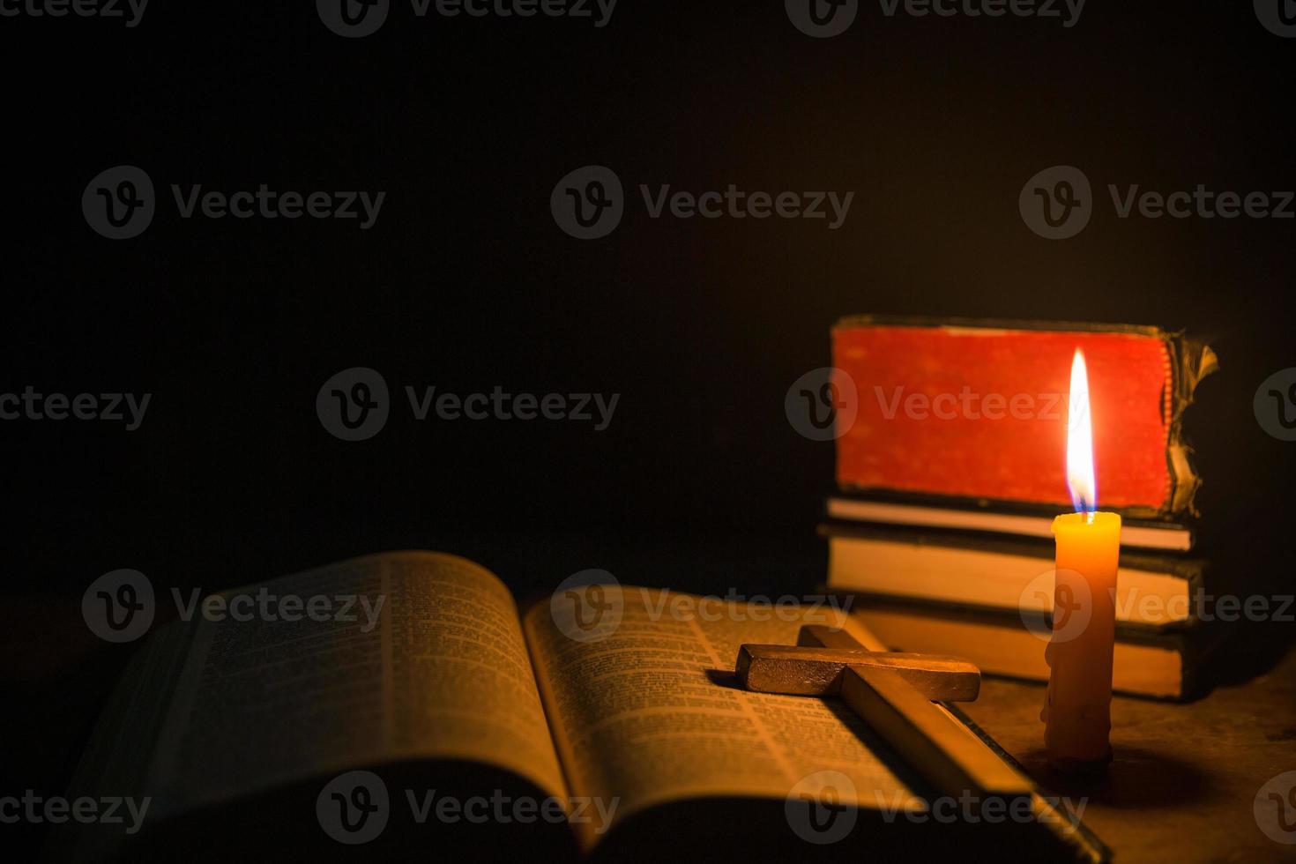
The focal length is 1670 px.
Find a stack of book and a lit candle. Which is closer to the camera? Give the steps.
Stack of book: at (1009, 483), depth ≈ 68.0 cm
Lit candle: at (1083, 602), depth ≈ 55.0 cm
Depths: 55.0 < 68.0
Answer: lit candle
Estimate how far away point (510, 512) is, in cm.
86.6
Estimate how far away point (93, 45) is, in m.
0.813
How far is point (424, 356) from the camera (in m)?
0.853
